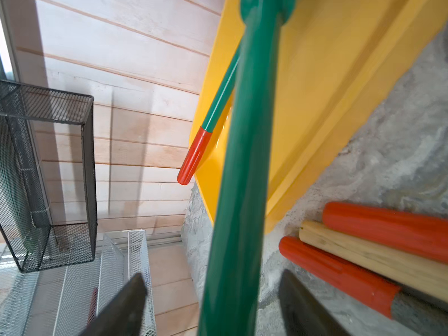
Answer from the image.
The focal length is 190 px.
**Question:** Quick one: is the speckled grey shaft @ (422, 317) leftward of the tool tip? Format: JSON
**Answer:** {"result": false}

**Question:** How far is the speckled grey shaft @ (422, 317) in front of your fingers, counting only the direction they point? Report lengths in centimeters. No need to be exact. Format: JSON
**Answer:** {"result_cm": 1}

